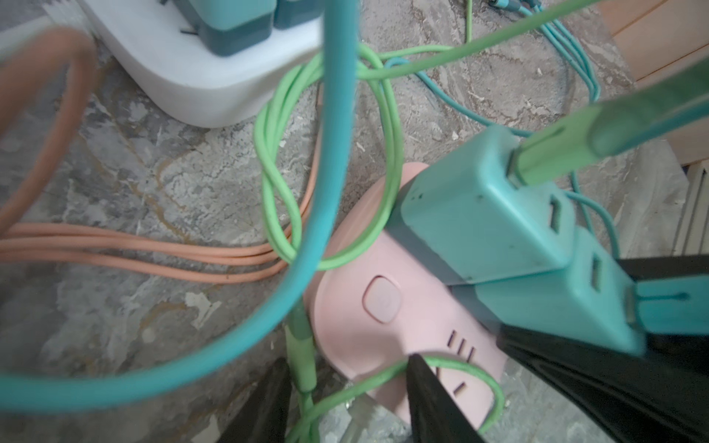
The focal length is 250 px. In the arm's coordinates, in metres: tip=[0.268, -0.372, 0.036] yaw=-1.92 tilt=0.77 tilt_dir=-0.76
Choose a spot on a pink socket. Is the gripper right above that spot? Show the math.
Pink socket: pixel (383, 333)
Spot straight below the gripper: (346, 370)
Offset right in the image ≈ 0.015 m
Offset up in the image ≈ 0.012 m
Image right, in the arm's axes = (cos(yaw), sin(yaw)) = (cos(-1.92), sin(-1.92)) = (-0.342, -0.940)
Image up, in the arm's axes = (-sin(yaw), cos(yaw)) = (0.940, -0.342)
Move = offset right · image right + offset up · image up = 0.015 · (-0.342, -0.940) + 0.012 · (0.940, -0.342) = (0.006, -0.018) m
Goal = tip + move = (0.268, -0.372) + (0.006, -0.018) = (0.274, -0.390) m
Length of the move = √(0.006² + (-0.018)²) = 0.019 m
Lined up (within 0.02 m)? 0.019 < 0.02, so yes
